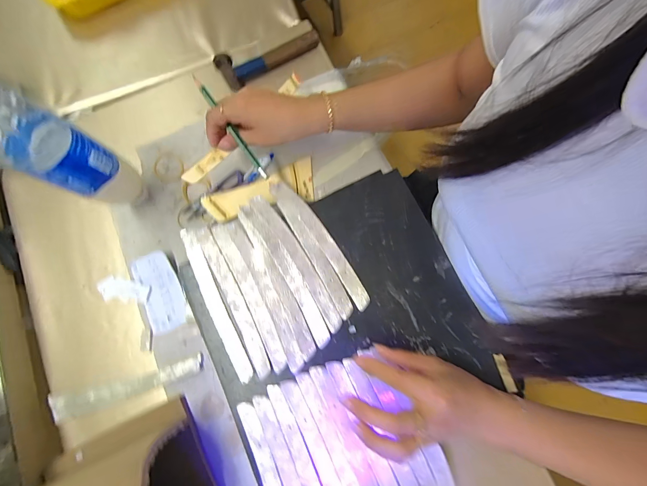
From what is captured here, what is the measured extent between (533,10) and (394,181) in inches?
8.48

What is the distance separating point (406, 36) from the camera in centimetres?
138.2

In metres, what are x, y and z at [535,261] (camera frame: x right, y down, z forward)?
(0.151, 0.013, 0.222)

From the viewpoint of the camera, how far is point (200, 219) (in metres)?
0.436

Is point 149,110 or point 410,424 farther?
point 149,110

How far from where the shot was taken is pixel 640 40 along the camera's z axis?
147mm

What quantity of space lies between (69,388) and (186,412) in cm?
15.6

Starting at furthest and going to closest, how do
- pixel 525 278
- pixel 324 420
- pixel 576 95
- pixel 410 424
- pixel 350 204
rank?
pixel 350 204 > pixel 324 420 > pixel 410 424 > pixel 525 278 > pixel 576 95

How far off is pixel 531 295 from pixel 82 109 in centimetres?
64.2

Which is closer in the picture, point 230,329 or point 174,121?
point 230,329

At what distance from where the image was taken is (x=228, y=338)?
1.199 feet

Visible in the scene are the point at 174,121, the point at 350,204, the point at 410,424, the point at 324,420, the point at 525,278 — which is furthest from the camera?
the point at 174,121

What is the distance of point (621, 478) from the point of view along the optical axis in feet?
0.867

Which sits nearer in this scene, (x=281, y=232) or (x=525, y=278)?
(x=525, y=278)

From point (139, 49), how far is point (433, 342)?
624 mm

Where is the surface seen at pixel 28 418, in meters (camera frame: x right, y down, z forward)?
(-0.362, 0.215, 0.382)

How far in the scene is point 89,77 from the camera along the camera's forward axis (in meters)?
0.494

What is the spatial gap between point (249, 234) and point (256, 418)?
0.210m

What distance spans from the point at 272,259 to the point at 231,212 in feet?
0.349

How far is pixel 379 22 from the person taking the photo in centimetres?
138.8

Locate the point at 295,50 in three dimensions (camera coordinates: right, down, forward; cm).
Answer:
(-4.3, -29.8, 48.4)

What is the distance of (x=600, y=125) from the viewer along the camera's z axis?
173mm

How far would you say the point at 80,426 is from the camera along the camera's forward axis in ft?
1.265
